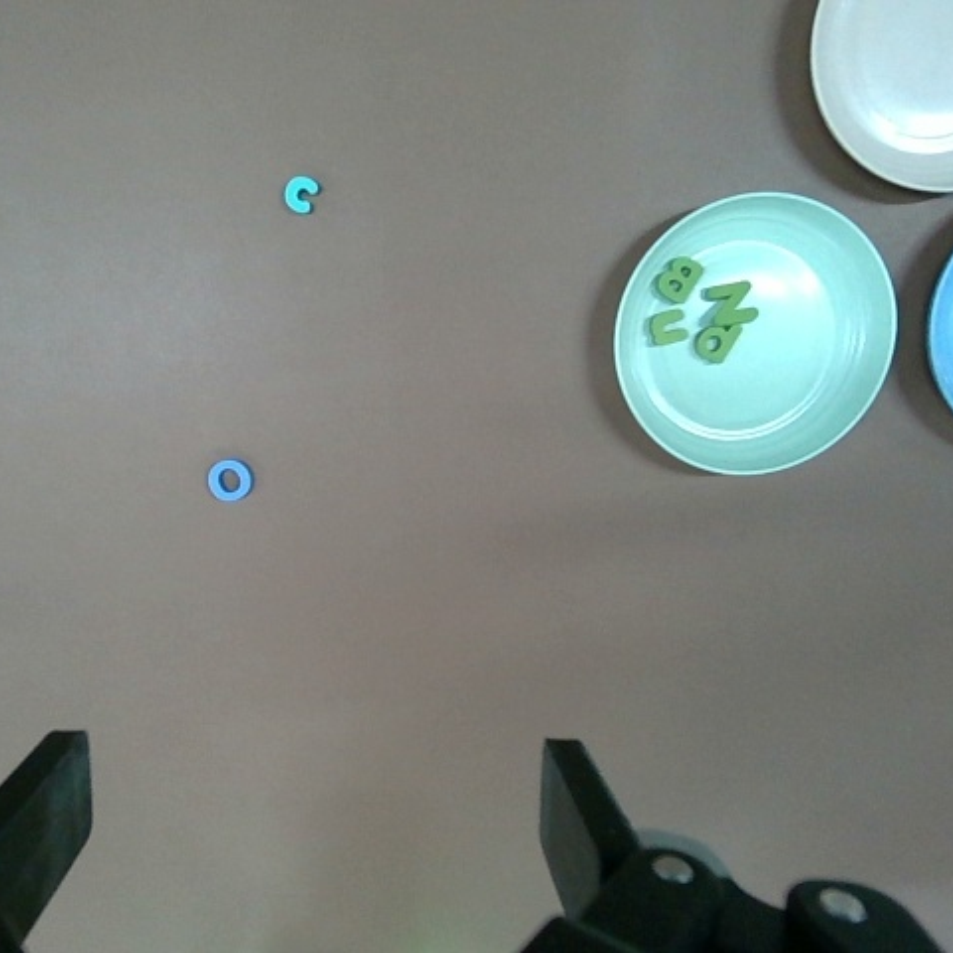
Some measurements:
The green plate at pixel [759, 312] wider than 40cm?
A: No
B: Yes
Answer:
A
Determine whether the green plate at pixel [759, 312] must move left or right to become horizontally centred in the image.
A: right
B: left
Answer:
B
